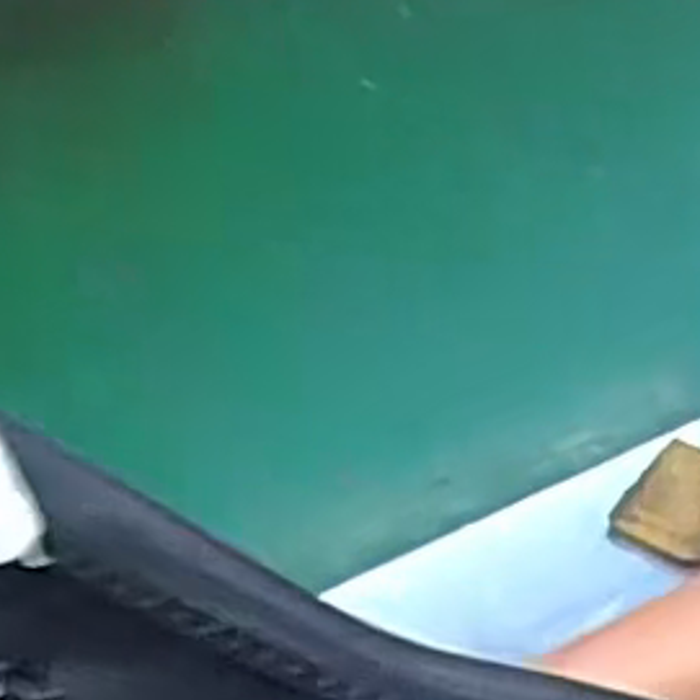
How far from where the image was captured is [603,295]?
1572 mm

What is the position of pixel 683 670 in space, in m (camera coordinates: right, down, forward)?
(0.087, 0.083, 0.404)

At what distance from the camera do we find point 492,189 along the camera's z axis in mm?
1469

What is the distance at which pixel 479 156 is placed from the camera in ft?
4.724

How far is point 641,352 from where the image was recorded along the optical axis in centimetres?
161.9

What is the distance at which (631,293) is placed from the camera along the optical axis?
5.211ft

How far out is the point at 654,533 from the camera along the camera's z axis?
0.743 m

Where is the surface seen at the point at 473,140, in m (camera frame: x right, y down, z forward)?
(0.117, -0.197, 1.429)

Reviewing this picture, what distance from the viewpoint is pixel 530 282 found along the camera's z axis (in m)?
1.538

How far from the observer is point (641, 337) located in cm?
161.3

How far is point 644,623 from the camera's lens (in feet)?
1.390
